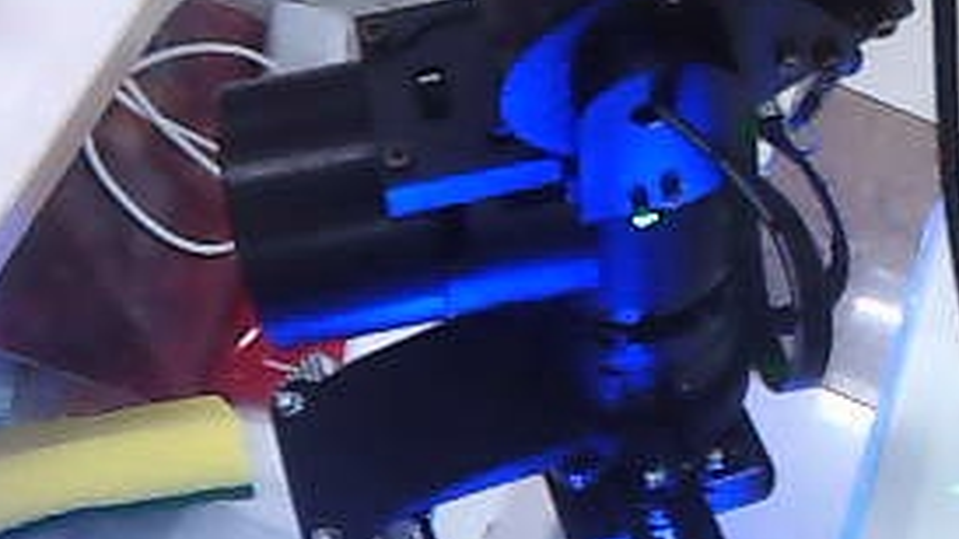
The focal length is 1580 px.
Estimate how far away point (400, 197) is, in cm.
32.3
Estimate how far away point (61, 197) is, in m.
0.635
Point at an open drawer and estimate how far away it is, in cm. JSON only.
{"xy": [68, 341], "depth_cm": 62.7}
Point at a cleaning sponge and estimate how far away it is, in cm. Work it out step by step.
Pixel: (103, 467)
Edge pixels: (92, 413), (108, 510)
Span in pixels = sqrt((108 - 92)^2 + (510 - 413)^2) = 98 px
True span ≈ 3.6 cm
Depth = focal length * true span / span in pixels = 1580 * 3.6 / 98 = 58.0 cm
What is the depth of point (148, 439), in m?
0.570
